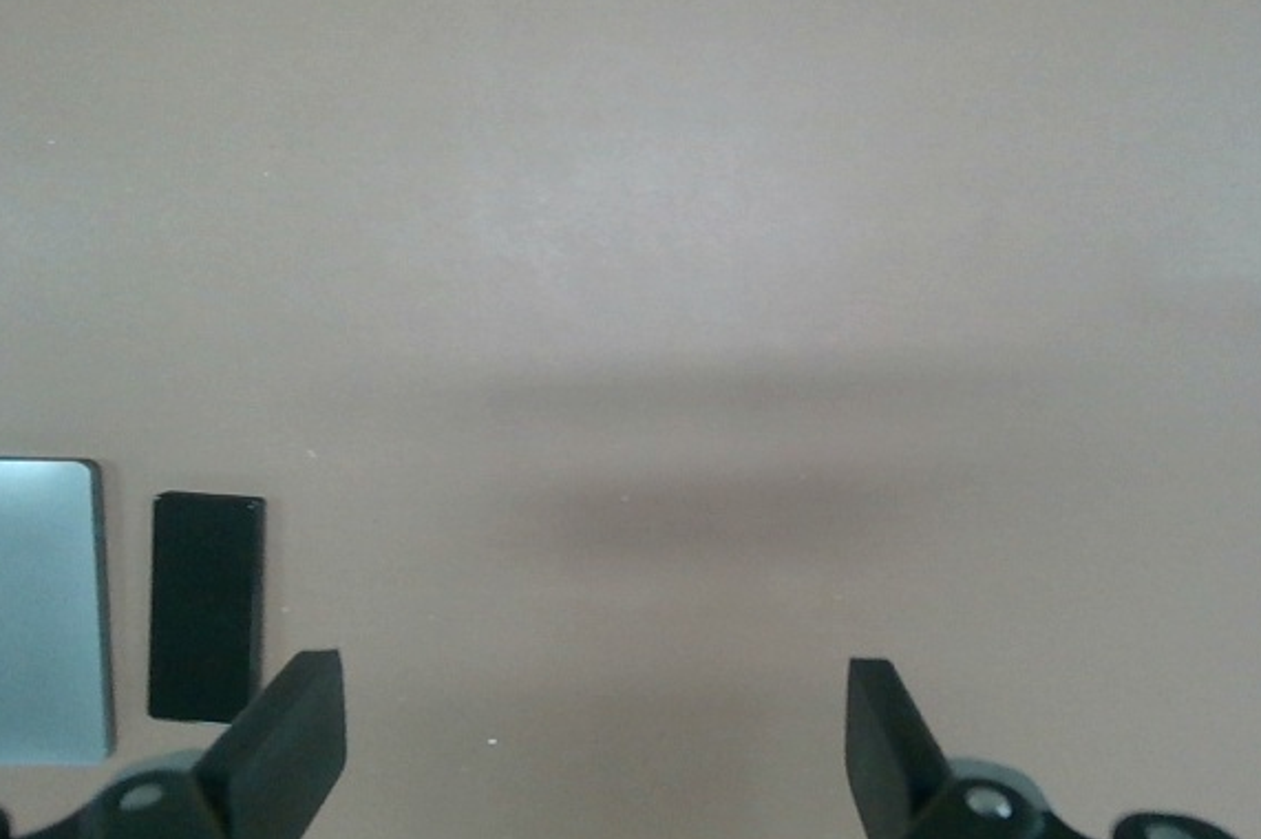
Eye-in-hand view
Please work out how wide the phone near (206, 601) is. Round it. 7 cm
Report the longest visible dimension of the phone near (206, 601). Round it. 16 cm
